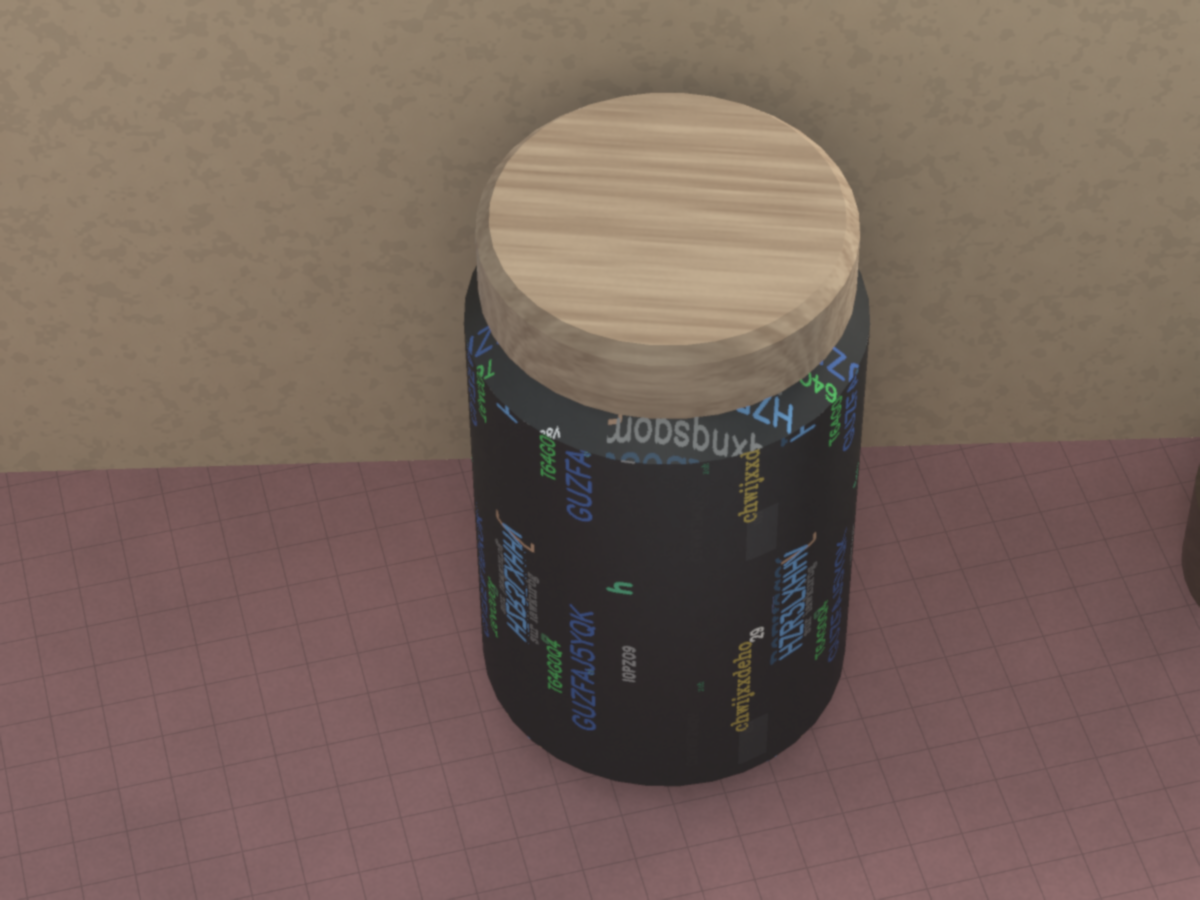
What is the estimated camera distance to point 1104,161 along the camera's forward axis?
53.4cm

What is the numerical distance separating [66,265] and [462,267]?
65 millimetres

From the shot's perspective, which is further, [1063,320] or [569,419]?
[1063,320]

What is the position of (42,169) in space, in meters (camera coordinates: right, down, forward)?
(-0.089, -0.045, 0.528)

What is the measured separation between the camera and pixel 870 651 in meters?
0.555

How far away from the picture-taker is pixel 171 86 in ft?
1.690

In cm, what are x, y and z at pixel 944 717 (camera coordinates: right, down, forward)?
(5.7, 4.4, 54.5)

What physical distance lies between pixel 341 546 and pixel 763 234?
12.9cm

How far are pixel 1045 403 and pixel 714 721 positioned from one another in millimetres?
98

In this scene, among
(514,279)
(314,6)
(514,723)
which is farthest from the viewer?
(514,723)

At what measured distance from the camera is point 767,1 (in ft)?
1.659

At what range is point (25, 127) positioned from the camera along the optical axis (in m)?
0.521

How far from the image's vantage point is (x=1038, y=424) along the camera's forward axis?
1.907ft

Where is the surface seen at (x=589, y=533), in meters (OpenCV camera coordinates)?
(-0.002, 0.012, 0.485)

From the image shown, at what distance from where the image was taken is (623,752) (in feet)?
1.719

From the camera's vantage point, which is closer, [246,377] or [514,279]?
[514,279]

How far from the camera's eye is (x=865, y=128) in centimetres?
52.6

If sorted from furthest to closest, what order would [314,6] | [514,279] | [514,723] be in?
[514,723]
[314,6]
[514,279]

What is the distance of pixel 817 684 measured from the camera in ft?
1.737

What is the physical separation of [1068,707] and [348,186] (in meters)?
0.146

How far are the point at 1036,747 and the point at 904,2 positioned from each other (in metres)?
0.124

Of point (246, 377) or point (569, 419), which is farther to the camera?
point (246, 377)

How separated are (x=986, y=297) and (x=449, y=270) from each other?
3.56 inches
